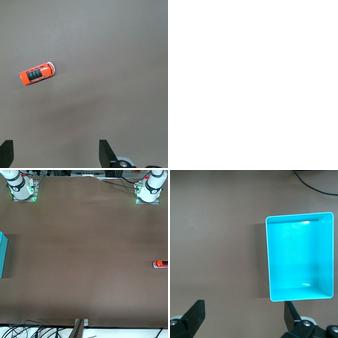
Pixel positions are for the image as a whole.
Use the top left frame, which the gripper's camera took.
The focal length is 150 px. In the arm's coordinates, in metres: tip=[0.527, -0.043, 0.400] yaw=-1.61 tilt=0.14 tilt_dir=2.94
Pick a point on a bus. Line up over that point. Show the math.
Bus: pixel (37, 74)
Where the gripper would land: (65, 79)
Offset right in the picture ≈ -0.094 m
Offset up in the picture ≈ 0.029 m
Picture right, in the arm's axes = (cos(yaw), sin(yaw)) = (cos(-1.61), sin(-1.61)) = (-0.039, -0.999)
Picture up, in the arm's axes = (-sin(yaw), cos(yaw)) = (0.999, -0.039)
Move = offset right · picture right + offset up · picture up = -0.094 · (-0.039, -0.999) + 0.029 · (0.999, -0.039) = (0.033, 0.093) m
Goal = tip + move = (0.527, -0.043) + (0.033, 0.093) = (0.560, 0.050) m
Length of the move = √(0.033² + 0.093²) = 0.099 m
Lined up already (within 0.02 m)? 0.099 ≥ 0.02, so no
